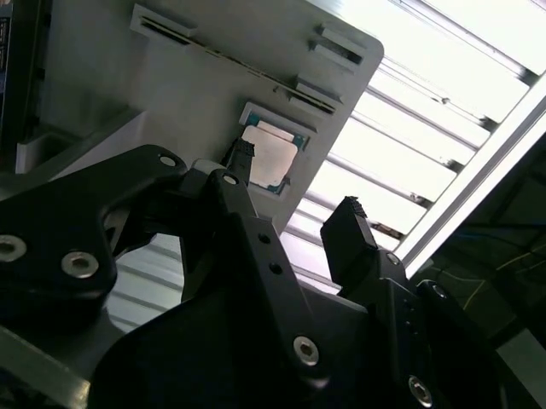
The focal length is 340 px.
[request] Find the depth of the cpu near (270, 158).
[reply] Roughly 25.8 cm.
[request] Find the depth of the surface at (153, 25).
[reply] Roughly 21.0 cm.
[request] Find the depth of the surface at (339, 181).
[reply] Roughly 29.0 cm.
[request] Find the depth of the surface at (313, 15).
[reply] Roughly 22.4 cm.
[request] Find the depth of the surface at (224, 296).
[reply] Roughly 7.8 cm.
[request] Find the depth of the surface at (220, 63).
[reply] Roughly 24.0 cm.
